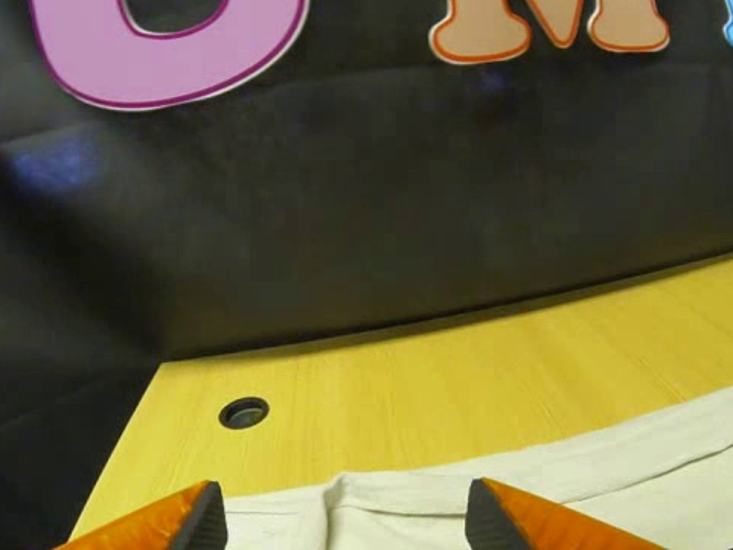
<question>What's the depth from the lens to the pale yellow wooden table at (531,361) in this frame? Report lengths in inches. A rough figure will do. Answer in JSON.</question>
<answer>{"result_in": 19}</answer>
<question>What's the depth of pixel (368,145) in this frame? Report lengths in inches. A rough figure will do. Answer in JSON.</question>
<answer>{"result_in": 18}</answer>
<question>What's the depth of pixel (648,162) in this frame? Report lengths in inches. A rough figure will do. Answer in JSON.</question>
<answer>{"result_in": 20}</answer>
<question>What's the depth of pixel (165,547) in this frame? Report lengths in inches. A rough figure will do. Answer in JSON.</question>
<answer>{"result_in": 4}</answer>
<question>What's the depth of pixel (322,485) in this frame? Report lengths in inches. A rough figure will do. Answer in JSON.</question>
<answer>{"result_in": 14}</answer>
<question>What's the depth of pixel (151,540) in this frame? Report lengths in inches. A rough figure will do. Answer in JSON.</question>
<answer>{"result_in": 4}</answer>
